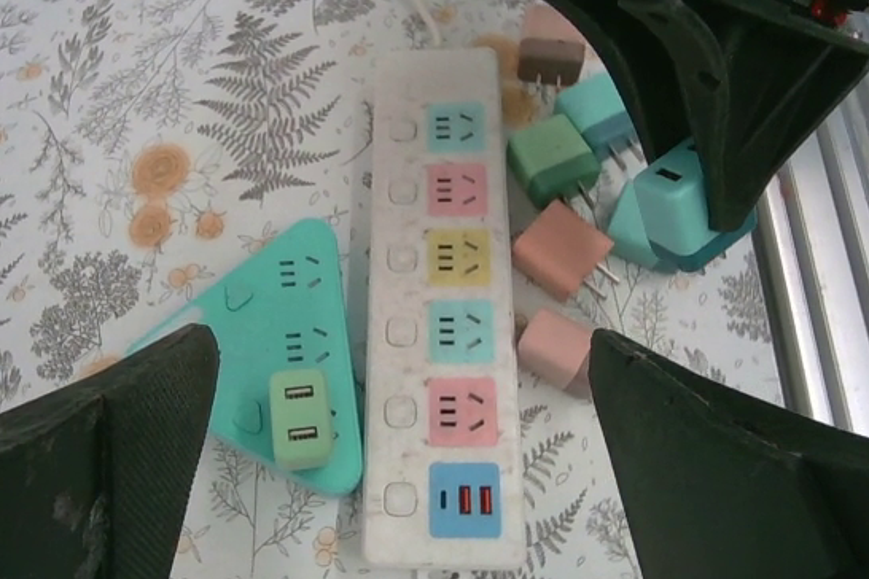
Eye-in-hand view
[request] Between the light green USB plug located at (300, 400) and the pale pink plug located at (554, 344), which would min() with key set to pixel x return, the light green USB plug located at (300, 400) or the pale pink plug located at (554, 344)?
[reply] The light green USB plug
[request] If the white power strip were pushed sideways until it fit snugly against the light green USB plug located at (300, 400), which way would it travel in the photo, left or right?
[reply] Left
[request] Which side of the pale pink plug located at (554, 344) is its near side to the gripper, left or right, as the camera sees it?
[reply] Left
